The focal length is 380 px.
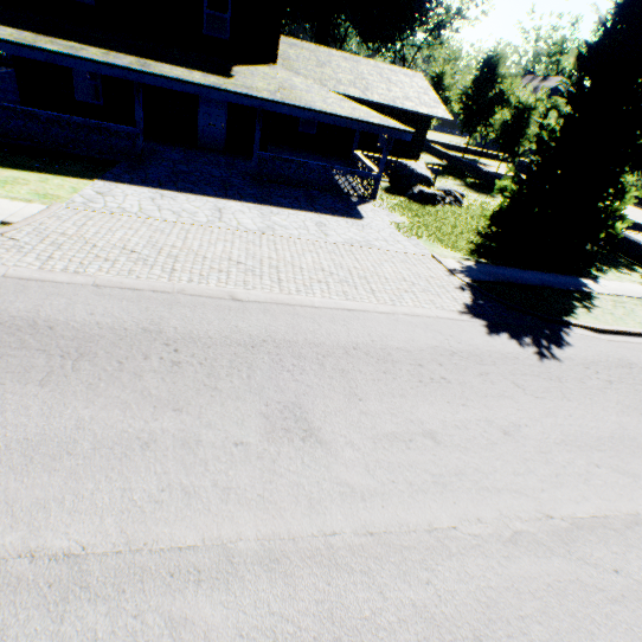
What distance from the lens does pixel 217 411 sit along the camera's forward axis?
4993 mm

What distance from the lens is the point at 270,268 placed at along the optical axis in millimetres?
8483

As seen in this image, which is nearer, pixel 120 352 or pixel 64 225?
pixel 120 352

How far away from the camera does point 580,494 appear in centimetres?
492

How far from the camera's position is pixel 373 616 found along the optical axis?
11.3 feet

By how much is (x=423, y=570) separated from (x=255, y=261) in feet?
21.8

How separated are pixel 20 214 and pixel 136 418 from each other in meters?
6.52

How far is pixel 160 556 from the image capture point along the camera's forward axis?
3.56m

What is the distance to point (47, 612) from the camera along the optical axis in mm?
3122

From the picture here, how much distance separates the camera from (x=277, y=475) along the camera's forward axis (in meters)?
4.40

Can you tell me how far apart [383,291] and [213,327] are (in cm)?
400

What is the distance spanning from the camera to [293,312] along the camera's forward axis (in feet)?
23.9

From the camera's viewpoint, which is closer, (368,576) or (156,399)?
(368,576)

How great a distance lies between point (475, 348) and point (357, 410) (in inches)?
129

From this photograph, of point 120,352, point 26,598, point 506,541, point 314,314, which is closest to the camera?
point 26,598

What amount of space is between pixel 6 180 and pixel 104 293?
6.40m

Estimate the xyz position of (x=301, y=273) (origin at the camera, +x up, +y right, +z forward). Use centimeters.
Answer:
(111, -42, 859)

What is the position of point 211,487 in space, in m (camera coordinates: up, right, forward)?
(-1.74, -1.14, 4.16)

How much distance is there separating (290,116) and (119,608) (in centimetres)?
2356

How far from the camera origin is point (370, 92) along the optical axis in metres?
21.2

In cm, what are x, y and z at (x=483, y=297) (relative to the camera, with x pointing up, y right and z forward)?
(60, 417, 944)

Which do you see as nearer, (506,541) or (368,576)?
(368,576)

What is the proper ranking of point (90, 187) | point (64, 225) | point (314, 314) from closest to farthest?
point (314, 314), point (64, 225), point (90, 187)
